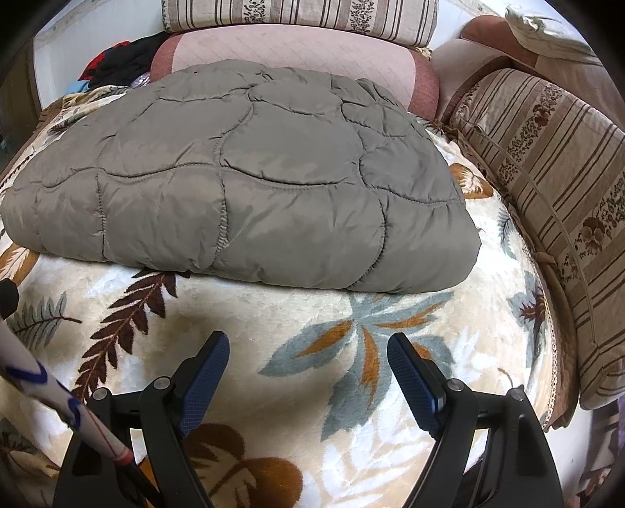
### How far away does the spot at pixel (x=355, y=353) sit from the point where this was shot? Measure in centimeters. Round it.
about 17 cm

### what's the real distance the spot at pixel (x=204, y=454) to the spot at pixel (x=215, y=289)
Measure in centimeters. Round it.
about 13 cm

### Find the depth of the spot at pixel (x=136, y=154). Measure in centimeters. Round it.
about 12 cm

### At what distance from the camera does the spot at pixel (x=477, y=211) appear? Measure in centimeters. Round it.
about 31 cm

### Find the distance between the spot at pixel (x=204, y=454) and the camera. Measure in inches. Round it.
about 4 in

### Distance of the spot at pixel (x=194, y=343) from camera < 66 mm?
no

